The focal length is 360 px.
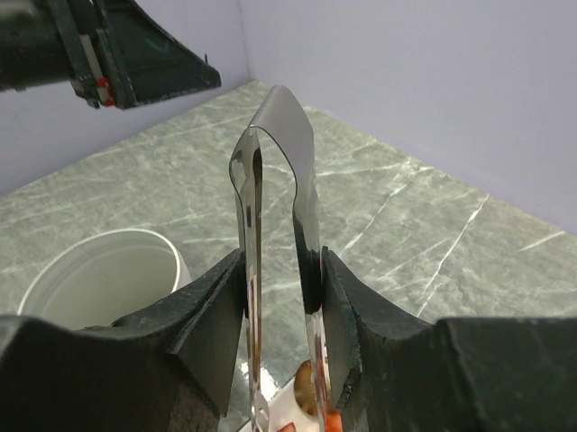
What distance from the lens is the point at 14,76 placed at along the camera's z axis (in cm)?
23.8

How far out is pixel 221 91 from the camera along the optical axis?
30.31 inches

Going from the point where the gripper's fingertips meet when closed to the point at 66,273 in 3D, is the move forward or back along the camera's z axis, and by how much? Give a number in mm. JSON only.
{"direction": "forward", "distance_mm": 109}

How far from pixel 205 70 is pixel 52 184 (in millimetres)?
445

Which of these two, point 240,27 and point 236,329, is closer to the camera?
point 236,329

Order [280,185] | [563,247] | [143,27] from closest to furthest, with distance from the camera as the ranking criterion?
[143,27]
[563,247]
[280,185]

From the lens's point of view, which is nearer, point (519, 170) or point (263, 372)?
point (263, 372)

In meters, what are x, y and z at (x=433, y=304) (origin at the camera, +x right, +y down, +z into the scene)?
(0.142, 0.093, 0.363)

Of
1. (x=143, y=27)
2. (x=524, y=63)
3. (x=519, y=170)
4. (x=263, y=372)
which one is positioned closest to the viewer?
(x=143, y=27)

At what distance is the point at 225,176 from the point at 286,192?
0.340 feet

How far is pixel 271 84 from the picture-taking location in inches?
29.31

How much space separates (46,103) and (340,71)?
19.02 inches

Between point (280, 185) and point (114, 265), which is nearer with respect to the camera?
point (114, 265)

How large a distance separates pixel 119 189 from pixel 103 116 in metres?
0.18

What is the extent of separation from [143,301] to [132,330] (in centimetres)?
27.1

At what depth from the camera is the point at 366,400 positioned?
63 mm

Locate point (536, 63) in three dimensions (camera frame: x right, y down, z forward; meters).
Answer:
(0.247, -0.154, 0.358)

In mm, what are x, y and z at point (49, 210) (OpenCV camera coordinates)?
(-373, -6, 532)

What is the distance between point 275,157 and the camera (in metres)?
0.57

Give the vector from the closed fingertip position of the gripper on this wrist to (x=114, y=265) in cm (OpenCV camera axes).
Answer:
(-13.9, 2.2, 13.1)

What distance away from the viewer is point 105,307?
0.954ft

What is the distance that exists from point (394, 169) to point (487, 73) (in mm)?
168

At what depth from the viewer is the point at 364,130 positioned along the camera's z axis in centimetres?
59.3

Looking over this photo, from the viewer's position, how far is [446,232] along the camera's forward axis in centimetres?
42.6

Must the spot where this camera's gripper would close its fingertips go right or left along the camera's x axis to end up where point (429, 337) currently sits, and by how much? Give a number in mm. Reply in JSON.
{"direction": "right", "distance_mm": 19}

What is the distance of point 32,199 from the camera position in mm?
554

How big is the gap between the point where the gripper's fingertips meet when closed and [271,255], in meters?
0.28
